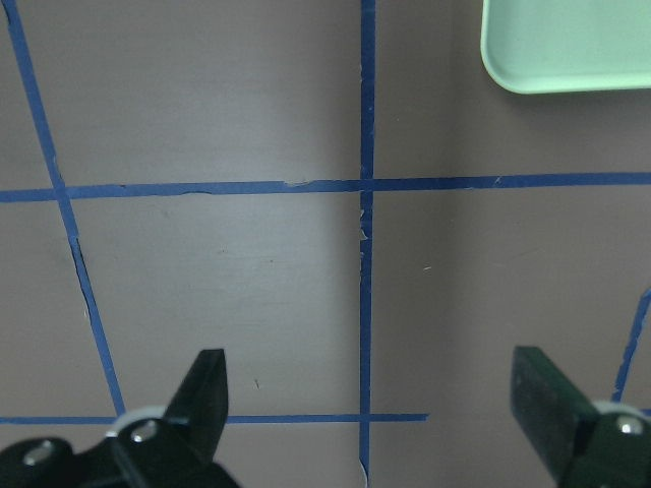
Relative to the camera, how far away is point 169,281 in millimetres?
399

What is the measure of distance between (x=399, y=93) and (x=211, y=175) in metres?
0.152

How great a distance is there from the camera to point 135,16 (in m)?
0.317

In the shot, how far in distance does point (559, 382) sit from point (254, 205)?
287 mm

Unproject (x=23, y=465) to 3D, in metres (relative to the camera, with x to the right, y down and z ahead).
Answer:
(-0.058, 0.042, 0.088)

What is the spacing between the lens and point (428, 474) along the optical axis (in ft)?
1.622

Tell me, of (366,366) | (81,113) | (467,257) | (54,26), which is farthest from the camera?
(366,366)

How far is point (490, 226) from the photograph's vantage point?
14.88 inches

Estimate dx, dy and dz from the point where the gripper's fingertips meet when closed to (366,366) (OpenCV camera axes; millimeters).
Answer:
(19, 75, 277)

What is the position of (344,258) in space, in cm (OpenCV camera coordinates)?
(0.9, 1.3, 39.0)

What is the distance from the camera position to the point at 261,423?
466 mm

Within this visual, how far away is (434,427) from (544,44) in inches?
13.83

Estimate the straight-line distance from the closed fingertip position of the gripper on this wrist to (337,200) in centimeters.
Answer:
22.3

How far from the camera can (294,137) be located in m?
0.350

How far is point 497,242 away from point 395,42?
175 mm

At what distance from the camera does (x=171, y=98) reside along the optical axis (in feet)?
1.113

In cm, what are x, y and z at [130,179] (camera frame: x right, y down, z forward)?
(-15.5, -4.8, 36.4)

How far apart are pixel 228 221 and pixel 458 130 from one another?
0.188 m

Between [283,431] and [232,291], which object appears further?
[283,431]

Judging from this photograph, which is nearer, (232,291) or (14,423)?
(232,291)

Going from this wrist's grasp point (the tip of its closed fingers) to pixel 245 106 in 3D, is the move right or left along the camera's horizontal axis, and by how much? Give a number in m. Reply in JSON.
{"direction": "left", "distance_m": 0.074}

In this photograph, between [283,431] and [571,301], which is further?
[283,431]

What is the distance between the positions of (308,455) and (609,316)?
0.315 metres

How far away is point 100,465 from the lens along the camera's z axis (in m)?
0.096

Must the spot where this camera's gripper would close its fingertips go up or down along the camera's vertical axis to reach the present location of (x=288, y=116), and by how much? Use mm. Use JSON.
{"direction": "up", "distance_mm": 130}

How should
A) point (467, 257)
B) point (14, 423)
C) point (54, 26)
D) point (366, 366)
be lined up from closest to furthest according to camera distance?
point (54, 26), point (467, 257), point (366, 366), point (14, 423)

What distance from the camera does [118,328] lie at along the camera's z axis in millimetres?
420
